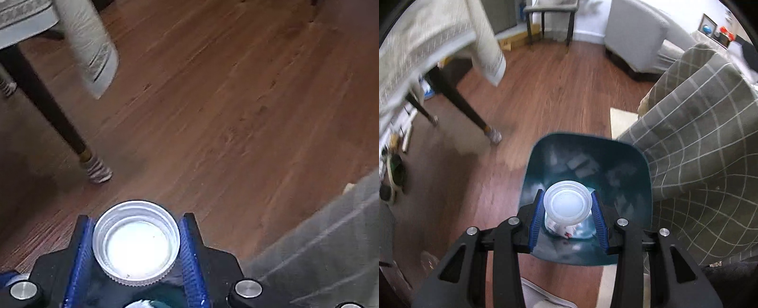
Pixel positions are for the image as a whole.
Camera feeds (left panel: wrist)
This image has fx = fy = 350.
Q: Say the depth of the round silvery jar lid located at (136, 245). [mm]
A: 115 millimetres
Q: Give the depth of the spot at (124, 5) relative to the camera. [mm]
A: 1365 millimetres
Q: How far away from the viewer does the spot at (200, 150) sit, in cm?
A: 83.3 centimetres
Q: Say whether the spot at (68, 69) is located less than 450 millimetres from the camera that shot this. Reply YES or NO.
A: NO
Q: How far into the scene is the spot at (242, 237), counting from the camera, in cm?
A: 68.2 centimetres
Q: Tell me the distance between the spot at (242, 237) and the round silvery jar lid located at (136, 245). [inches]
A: 23.4 inches
